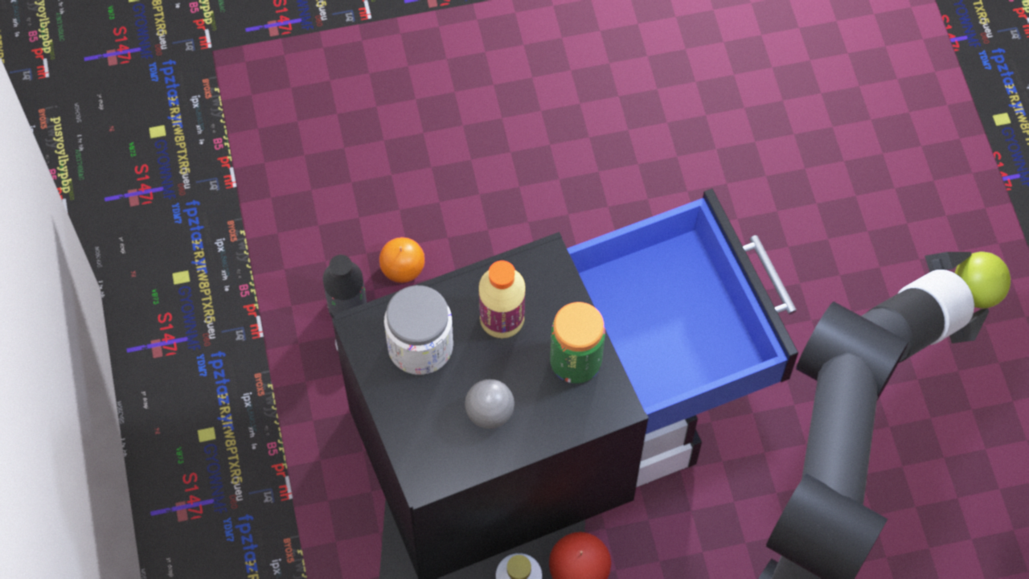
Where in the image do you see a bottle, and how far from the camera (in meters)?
(343,285), 2.539 meters

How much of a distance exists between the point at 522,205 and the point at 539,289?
1.292 ft

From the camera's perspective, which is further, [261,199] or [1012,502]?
[261,199]

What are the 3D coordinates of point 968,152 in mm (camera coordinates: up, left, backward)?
(194, -644, -2750)

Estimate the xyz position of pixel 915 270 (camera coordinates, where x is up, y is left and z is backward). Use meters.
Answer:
(0.026, -0.552, -2.668)

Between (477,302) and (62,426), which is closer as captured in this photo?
(477,302)

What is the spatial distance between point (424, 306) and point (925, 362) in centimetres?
76.7

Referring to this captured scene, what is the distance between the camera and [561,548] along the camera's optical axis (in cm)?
242.4

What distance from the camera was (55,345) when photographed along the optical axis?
107.51 inches

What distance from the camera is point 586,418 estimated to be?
226.2 cm

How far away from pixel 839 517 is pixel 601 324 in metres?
0.351

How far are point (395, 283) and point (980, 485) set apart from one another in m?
0.826

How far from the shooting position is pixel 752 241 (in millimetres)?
2418

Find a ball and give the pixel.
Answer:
(489, 404)

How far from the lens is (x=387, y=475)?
2.351 meters

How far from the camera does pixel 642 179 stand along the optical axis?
8.952 feet

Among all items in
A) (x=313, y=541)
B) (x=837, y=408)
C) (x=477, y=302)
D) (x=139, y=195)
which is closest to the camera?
(x=837, y=408)

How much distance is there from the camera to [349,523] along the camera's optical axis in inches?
98.67

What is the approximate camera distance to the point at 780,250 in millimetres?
2681
